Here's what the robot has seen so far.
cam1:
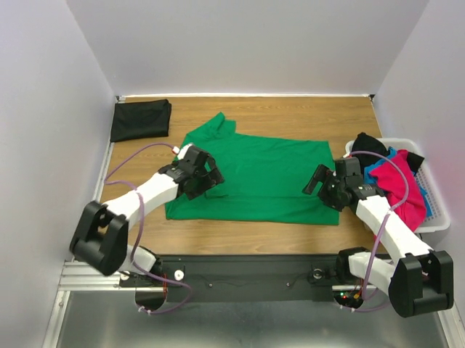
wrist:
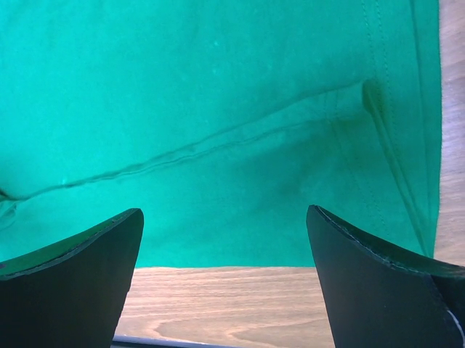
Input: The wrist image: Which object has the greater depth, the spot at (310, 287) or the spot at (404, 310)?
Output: The spot at (310, 287)
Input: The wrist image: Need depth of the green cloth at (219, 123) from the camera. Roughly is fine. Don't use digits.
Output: Twenty centimetres
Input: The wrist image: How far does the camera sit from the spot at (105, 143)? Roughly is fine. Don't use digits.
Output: Twenty-five centimetres
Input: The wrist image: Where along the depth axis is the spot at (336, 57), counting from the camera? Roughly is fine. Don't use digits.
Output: Fifteen centimetres
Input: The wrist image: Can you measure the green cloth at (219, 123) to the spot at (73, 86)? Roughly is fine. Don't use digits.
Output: Thirteen centimetres
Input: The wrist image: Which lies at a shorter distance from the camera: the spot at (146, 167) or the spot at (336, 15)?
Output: The spot at (336, 15)
